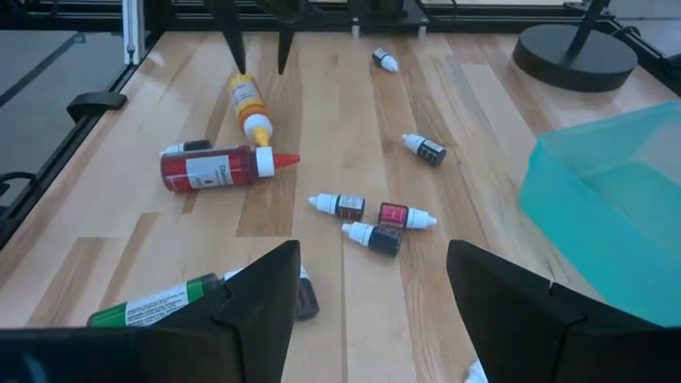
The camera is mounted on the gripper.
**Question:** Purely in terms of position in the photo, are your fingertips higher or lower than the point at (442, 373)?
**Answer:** higher

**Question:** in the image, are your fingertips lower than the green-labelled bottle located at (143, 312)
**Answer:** no

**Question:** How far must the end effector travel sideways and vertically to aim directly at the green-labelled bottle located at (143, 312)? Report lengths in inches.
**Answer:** left: 5.2 / down: 3.4

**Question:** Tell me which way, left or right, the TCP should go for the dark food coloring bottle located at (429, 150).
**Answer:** right

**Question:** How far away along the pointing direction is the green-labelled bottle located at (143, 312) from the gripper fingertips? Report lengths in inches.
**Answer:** 2.9

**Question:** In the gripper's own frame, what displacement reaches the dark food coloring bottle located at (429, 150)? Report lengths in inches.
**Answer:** right: 3.0 / down: 1.0 / forward: 9.6

